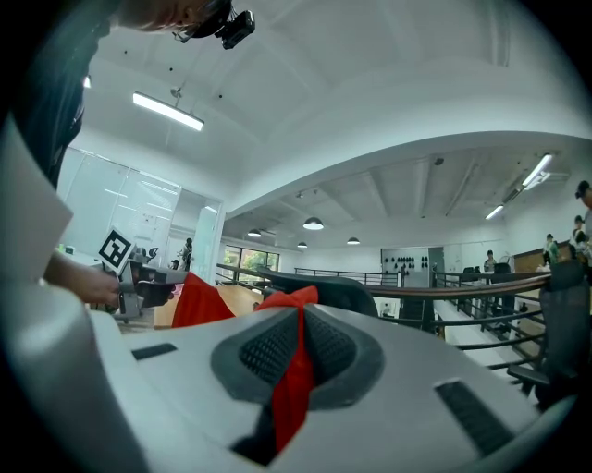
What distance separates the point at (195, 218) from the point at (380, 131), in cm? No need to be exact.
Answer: approximately 424 centimetres
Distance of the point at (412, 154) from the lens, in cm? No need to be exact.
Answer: approximately 104 centimetres
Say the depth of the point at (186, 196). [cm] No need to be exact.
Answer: approximately 264 centimetres
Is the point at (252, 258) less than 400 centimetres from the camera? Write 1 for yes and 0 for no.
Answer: 0
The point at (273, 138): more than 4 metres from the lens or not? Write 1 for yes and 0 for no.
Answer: 0
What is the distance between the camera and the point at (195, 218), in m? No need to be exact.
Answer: approximately 3.23 metres
